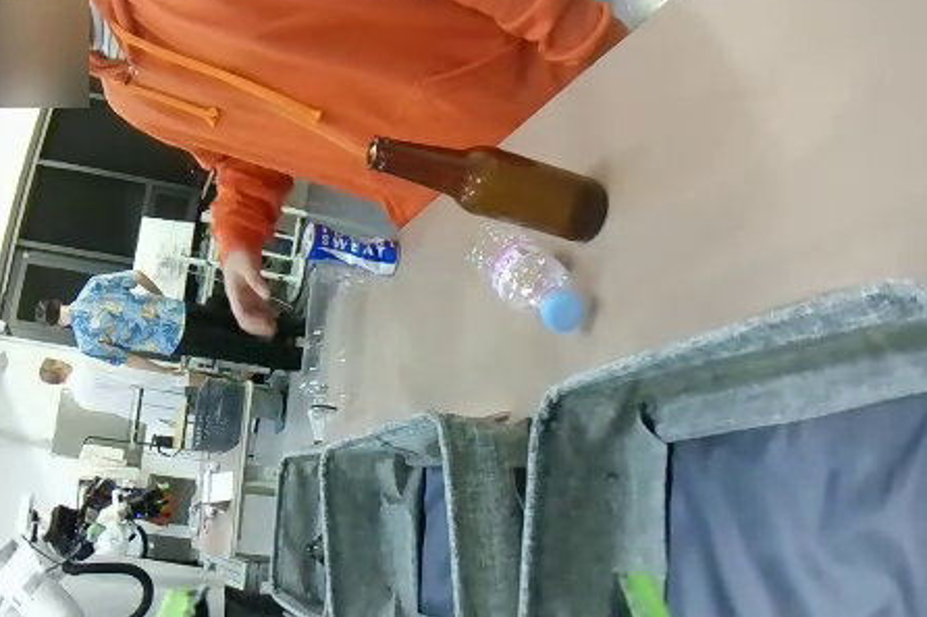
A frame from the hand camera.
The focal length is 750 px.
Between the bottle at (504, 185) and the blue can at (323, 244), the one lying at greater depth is the blue can.
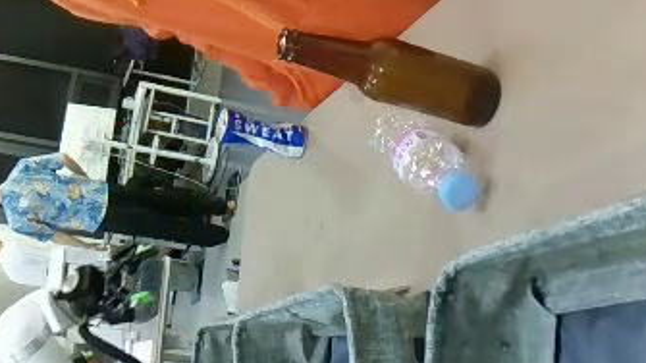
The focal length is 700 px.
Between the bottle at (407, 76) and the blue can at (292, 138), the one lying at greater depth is the blue can.
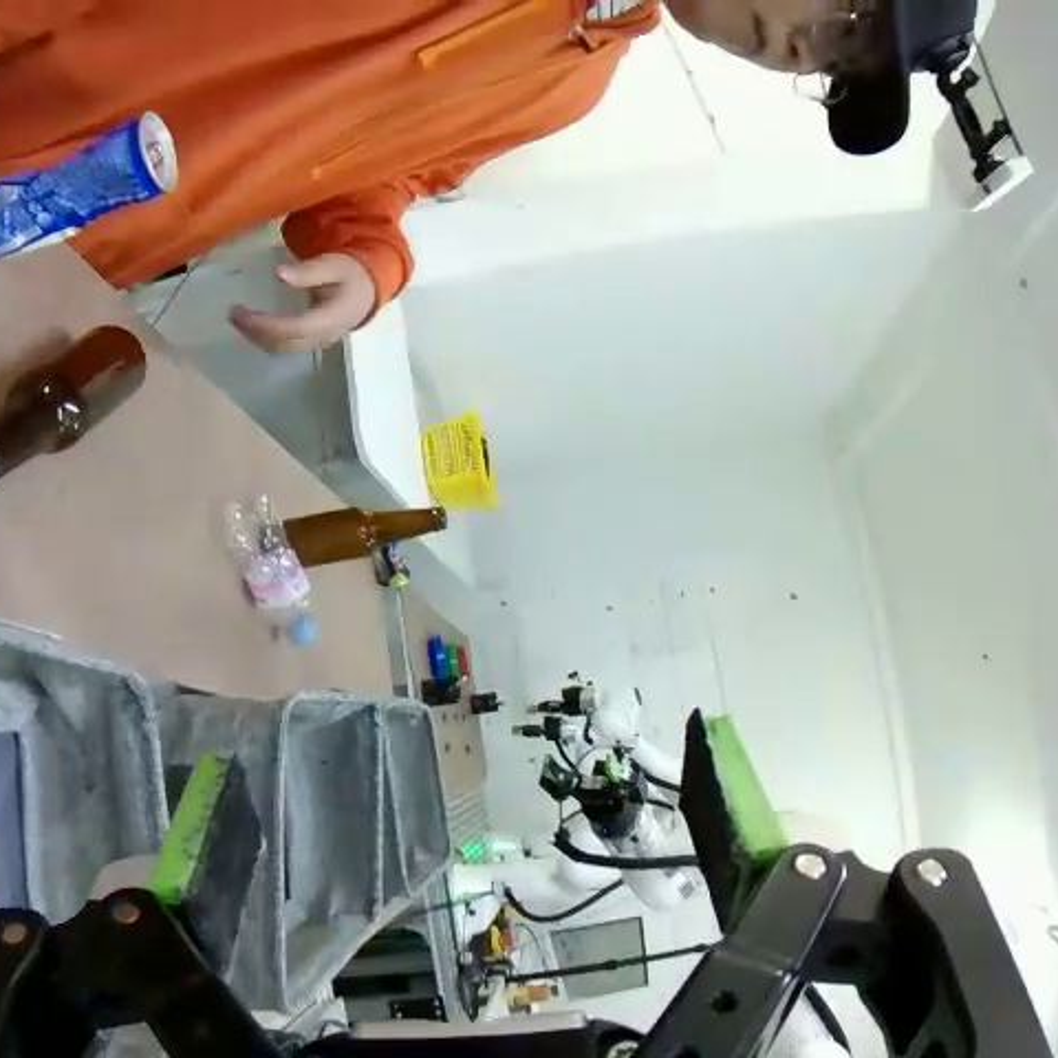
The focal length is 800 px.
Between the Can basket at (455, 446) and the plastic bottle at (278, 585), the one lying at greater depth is the Can basket.
